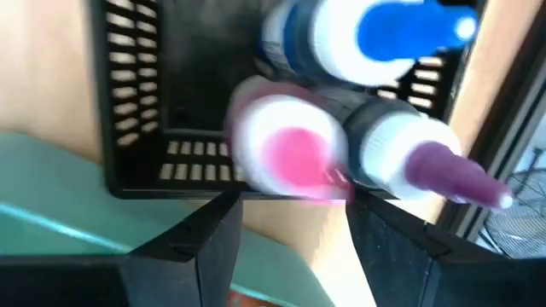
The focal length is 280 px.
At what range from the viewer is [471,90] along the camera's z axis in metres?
0.194

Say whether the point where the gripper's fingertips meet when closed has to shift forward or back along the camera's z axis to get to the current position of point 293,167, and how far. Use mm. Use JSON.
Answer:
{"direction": "back", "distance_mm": 34}

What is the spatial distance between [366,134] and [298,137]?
27mm

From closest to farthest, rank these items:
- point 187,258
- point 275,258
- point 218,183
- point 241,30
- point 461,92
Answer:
point 187,258 → point 218,183 → point 241,30 → point 275,258 → point 461,92

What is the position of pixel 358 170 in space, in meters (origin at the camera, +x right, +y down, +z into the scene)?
(0.029, 0.006, 0.094)

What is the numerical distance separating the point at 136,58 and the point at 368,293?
253mm

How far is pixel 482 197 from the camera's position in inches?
2.56

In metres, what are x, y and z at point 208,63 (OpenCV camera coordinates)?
(-0.035, -0.049, 0.154)

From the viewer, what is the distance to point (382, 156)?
0.279 ft

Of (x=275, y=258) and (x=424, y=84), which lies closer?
(x=424, y=84)

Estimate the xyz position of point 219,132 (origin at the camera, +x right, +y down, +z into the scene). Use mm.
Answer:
(-31, -12, 167)

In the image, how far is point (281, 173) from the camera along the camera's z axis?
0.076m

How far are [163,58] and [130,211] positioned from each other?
81 mm

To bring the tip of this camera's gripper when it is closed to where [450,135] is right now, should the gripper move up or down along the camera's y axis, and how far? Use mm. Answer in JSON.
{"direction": "up", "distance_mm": 24}

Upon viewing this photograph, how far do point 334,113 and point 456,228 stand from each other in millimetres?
186

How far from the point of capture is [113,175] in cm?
11.3

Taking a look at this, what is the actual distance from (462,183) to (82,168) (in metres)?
0.161

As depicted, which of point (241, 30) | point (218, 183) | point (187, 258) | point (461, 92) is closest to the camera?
point (187, 258)

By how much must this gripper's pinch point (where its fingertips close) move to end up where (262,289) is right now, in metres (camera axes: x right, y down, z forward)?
(-0.015, 0.045, 0.018)

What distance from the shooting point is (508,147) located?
19.5cm

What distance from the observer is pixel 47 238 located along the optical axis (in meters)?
0.168

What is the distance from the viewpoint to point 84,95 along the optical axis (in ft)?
0.491

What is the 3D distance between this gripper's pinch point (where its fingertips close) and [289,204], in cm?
9.0

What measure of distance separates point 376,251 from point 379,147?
32 millimetres

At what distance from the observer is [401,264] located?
0.230 ft

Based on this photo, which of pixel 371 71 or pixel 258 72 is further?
pixel 258 72
